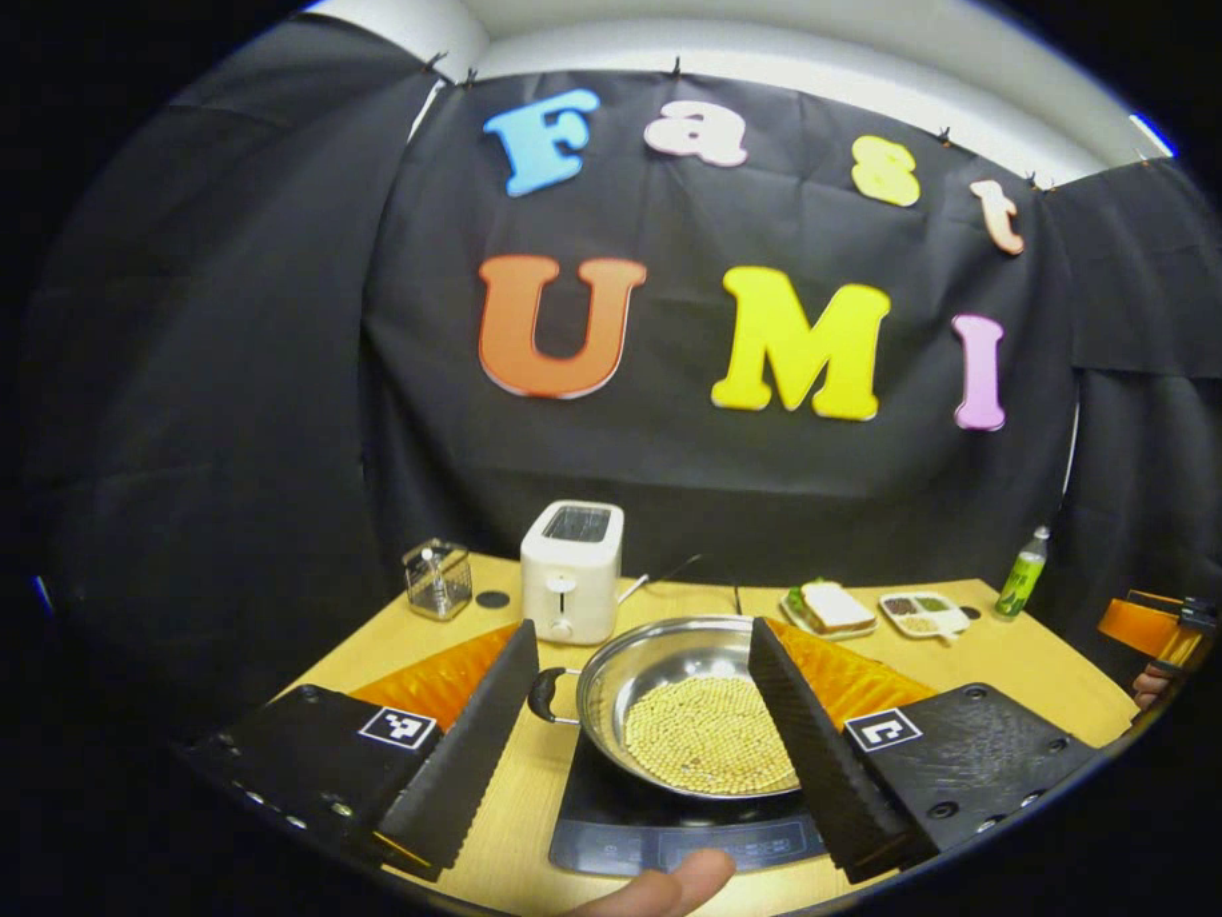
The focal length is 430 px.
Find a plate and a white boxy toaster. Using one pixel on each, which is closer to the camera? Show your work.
Plate: pixel (846, 634), depth ~ 52.8 cm
White boxy toaster: pixel (571, 570), depth ~ 47.0 cm
Compare the depths: 47.0 < 52.8
Closer to the camera: white boxy toaster
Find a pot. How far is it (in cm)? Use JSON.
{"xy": [681, 705], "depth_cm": 32.5}
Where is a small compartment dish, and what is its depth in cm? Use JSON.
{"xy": [925, 612], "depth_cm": 56.4}
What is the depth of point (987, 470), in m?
0.743
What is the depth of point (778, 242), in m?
0.715
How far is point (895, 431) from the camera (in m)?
0.765
